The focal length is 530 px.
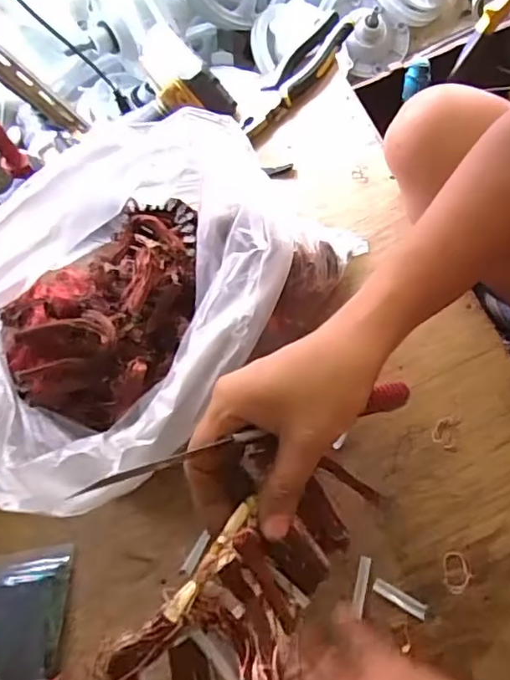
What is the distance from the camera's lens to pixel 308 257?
45.5cm

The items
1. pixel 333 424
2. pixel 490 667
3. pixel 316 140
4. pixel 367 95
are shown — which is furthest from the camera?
pixel 367 95

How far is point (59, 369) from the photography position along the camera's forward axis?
0.467 meters

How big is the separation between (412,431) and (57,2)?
0.668 metres

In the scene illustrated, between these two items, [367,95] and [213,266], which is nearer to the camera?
[213,266]

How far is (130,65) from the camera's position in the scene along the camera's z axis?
2.318ft

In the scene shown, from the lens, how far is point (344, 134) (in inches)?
21.27

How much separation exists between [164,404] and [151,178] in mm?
201

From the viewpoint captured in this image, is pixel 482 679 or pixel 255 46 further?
pixel 255 46

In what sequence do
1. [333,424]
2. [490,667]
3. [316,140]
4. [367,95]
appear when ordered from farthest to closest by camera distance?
[367,95], [316,140], [490,667], [333,424]

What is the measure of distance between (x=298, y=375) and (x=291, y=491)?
2.25 inches

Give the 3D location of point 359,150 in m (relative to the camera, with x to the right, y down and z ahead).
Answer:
(0.111, -0.203, 0.529)

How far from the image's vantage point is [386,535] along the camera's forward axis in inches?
17.30

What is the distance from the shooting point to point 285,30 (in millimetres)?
632

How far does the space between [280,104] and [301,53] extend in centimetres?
8.3

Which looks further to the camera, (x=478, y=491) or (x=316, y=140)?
(x=316, y=140)

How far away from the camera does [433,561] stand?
0.422 metres

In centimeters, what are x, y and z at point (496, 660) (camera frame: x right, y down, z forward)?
(17.1, 21.6, 39.3)

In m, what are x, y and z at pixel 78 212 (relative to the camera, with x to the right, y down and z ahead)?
(-0.137, -0.109, 0.456)

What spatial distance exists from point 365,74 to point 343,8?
10.2cm

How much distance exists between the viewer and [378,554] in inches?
17.30

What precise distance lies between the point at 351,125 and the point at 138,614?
1.571ft

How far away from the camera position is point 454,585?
1.354 ft
